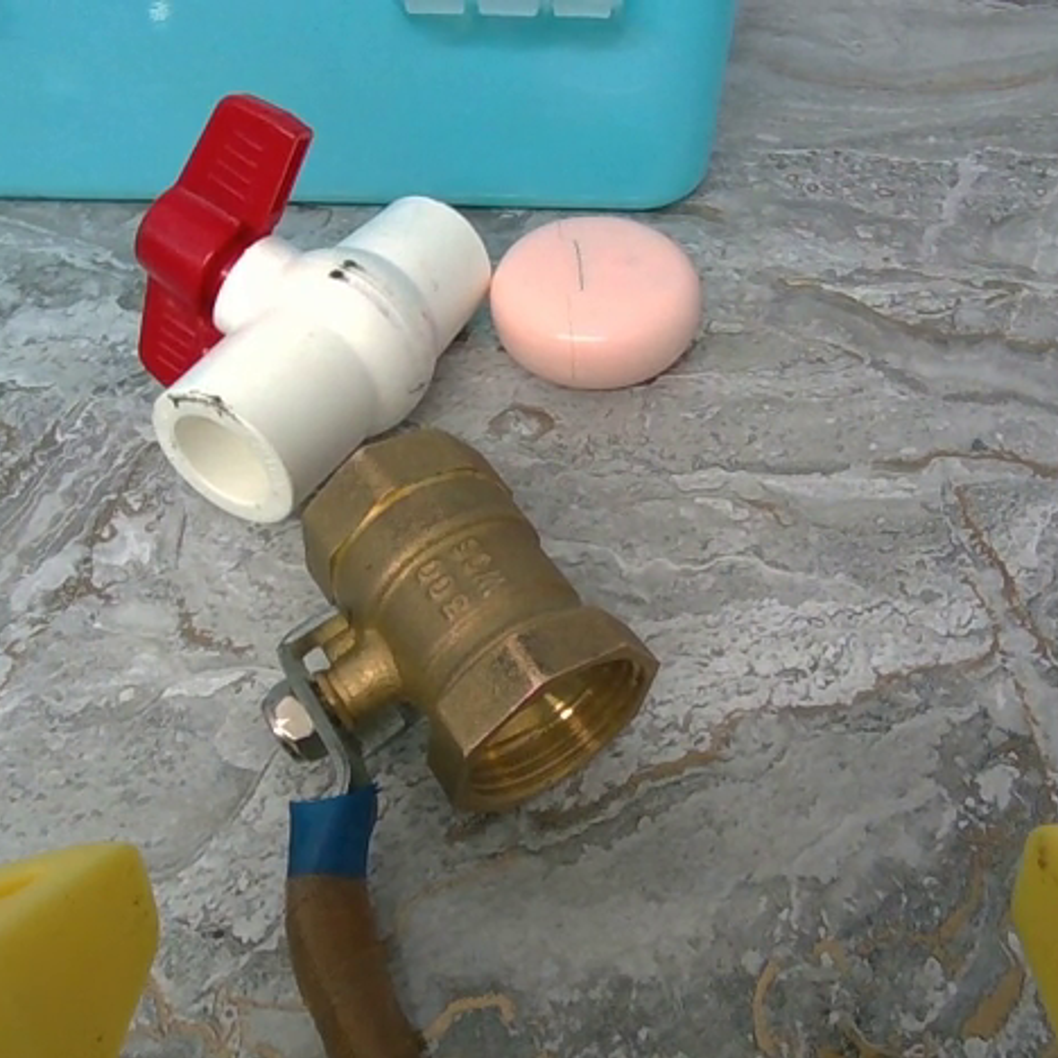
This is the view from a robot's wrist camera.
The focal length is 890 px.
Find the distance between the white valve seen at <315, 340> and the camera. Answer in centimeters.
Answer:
16.5 centimeters
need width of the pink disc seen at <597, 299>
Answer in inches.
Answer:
1.9 inches
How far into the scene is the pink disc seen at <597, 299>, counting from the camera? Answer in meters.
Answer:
0.197 meters
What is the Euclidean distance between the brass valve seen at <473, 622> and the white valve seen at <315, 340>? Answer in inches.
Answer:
2.7 inches
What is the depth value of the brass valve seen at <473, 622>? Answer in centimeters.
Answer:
13.1 centimeters
